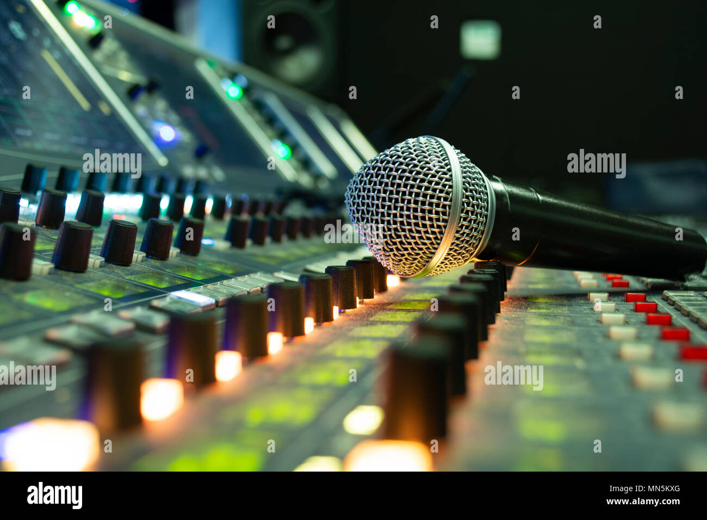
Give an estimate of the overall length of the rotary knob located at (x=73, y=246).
1.4 centimetres.
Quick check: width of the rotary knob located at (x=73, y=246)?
1.0 centimetres.
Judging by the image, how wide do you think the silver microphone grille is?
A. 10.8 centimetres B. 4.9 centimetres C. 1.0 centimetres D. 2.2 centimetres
B.
